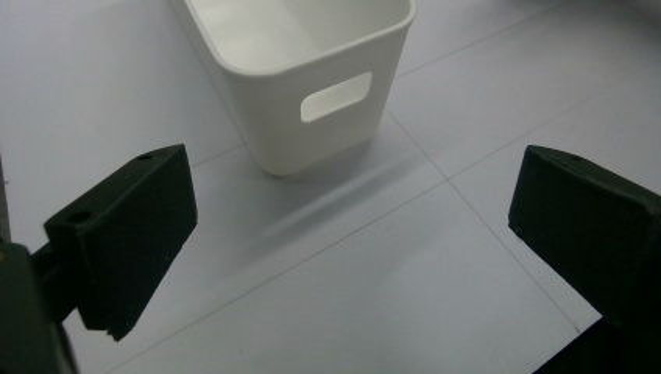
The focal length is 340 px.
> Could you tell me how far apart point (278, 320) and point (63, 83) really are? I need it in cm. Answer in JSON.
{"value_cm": 24.5}
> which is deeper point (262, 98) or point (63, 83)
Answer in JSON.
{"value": "point (63, 83)"}
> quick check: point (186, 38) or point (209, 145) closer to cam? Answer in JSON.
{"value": "point (209, 145)"}
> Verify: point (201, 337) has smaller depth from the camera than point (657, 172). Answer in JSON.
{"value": true}
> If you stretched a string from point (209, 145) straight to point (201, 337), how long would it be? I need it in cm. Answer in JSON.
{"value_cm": 12.2}
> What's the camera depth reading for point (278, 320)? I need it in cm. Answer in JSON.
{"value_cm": 17.8}
